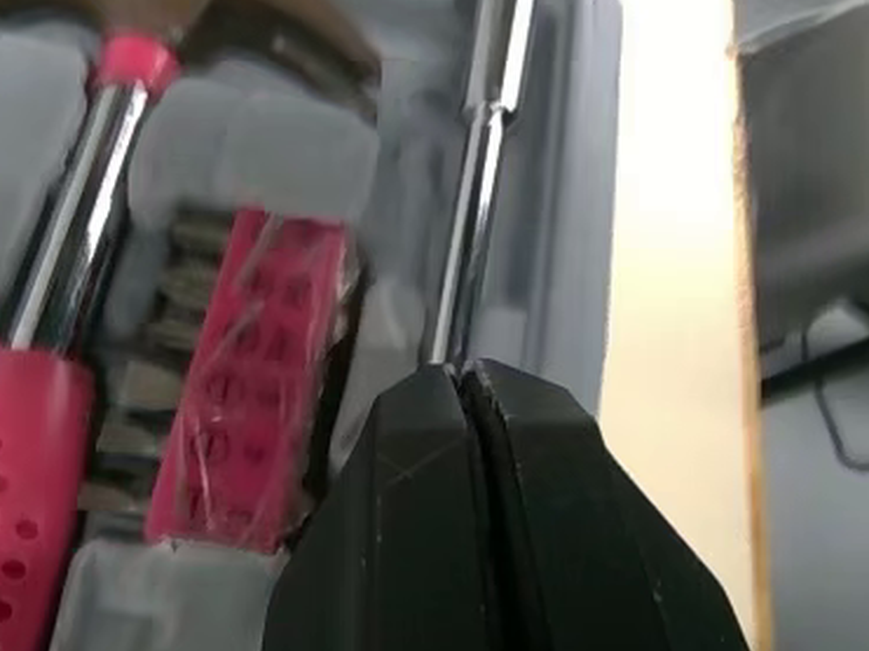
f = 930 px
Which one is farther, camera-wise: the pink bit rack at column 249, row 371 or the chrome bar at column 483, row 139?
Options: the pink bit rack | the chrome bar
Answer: the chrome bar
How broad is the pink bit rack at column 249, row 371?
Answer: 1.7 centimeters
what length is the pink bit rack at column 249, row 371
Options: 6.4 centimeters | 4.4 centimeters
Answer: 4.4 centimeters
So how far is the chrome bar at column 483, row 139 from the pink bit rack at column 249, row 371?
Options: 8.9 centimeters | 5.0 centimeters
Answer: 5.0 centimeters
